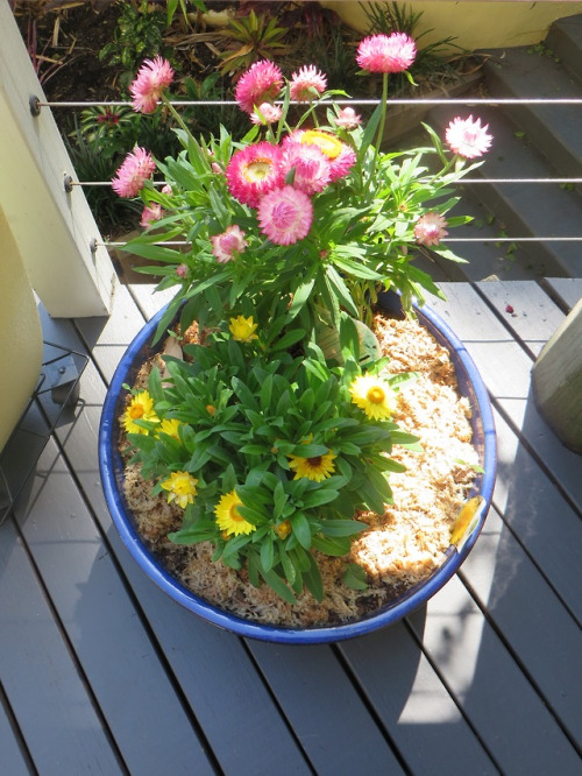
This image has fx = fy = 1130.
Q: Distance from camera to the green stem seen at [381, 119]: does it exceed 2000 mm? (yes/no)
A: No
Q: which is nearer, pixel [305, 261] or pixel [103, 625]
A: Pixel [305, 261]
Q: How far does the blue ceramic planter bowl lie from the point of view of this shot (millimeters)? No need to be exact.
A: 1165 mm
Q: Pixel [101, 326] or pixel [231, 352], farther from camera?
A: Pixel [101, 326]
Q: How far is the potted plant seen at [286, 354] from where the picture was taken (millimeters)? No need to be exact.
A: 1193 mm
